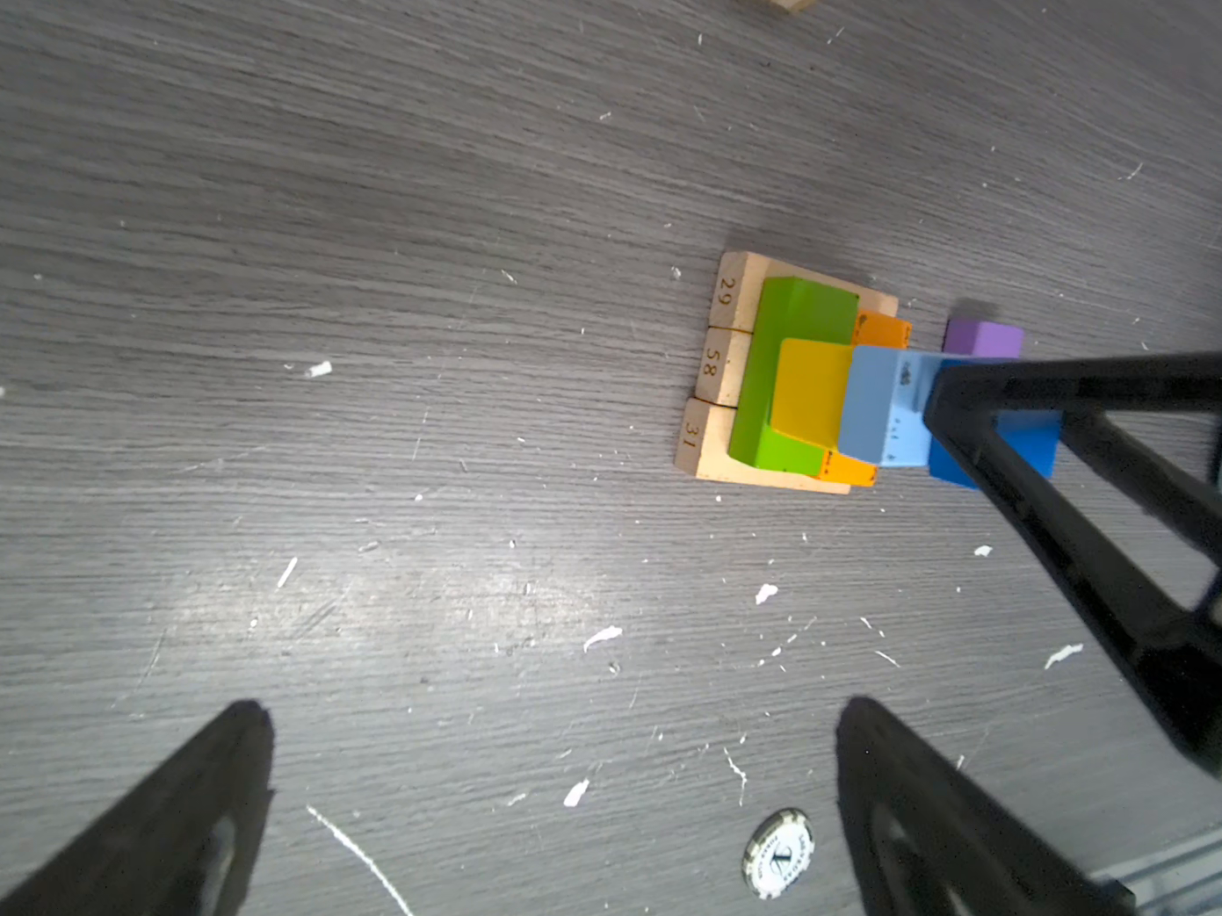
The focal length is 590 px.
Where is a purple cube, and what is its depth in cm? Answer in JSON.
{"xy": [973, 337], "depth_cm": 24.8}
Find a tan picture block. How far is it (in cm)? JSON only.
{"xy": [704, 436], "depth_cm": 20.6}
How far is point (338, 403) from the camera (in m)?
0.17
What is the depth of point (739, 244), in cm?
21.3
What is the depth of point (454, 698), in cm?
20.1
